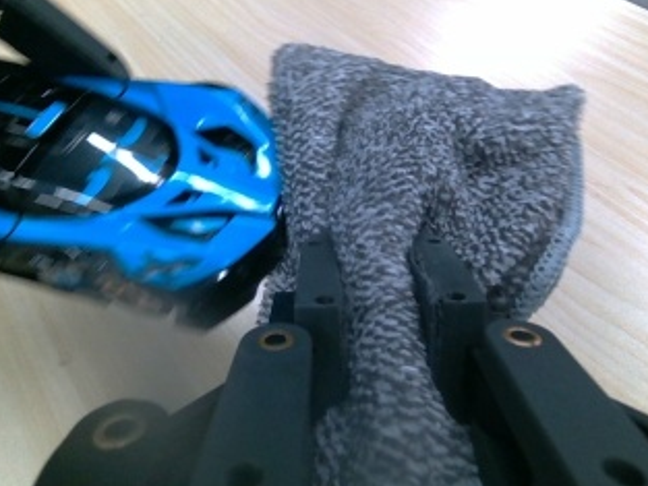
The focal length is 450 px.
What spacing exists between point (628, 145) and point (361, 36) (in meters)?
0.19

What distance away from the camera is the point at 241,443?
5.0cm

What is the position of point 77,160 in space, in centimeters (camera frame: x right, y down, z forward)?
(-6.3, -2.1, 11.6)

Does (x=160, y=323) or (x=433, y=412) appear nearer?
(x=433, y=412)

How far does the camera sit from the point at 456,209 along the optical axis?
10.8 centimetres

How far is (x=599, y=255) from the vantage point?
219 mm

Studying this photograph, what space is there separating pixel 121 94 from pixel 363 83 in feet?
0.24

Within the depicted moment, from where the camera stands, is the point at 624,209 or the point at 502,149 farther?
the point at 624,209

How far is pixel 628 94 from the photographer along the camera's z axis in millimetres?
284

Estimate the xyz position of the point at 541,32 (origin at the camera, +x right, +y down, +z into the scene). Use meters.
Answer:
(0.157, -0.152, 0.319)

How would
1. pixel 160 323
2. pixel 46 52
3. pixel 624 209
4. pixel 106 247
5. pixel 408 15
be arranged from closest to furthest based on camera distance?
pixel 106 247
pixel 46 52
pixel 160 323
pixel 624 209
pixel 408 15

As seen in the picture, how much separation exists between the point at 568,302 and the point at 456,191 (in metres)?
0.13

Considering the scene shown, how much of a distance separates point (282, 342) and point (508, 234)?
65 millimetres

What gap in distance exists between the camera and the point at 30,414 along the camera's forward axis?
0.594 ft

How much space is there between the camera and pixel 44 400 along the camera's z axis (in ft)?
0.60

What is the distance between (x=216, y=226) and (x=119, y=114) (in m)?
0.05

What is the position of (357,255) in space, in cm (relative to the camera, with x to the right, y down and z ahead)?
(0.7, 0.3, 9.3)

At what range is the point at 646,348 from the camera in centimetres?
19.4

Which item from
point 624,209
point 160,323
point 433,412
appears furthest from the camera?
point 624,209

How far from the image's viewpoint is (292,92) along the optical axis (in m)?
0.13

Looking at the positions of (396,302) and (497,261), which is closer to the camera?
(396,302)

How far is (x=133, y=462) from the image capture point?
51mm

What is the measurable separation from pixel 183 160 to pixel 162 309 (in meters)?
0.04
